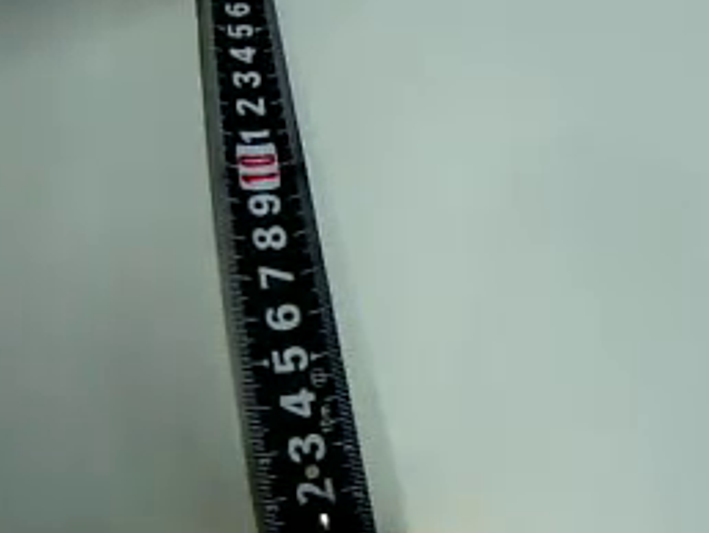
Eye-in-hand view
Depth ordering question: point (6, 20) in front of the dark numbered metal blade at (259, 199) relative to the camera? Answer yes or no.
no
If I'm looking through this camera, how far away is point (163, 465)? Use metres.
0.130 metres
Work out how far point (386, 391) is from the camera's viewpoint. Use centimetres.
13.6 centimetres
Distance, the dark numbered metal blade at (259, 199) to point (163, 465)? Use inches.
2.7 inches
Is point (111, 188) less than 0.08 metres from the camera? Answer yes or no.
no
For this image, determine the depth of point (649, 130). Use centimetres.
16.0 centimetres
